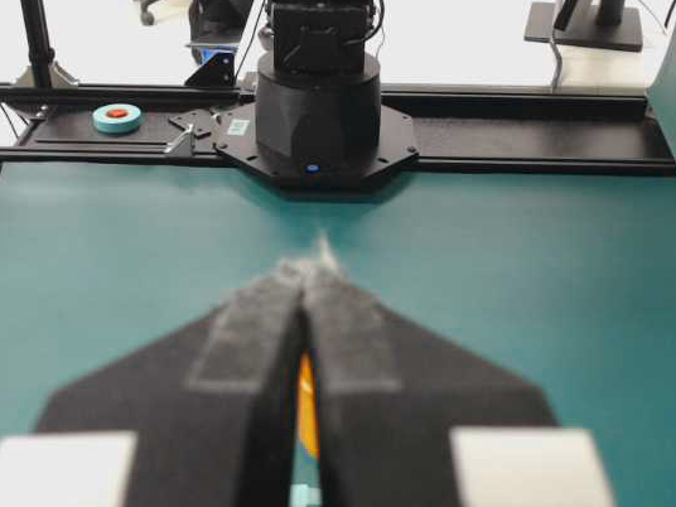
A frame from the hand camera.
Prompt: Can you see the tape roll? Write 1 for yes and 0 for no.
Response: 1

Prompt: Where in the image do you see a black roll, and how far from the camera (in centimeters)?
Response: I can't find the black roll in this picture.

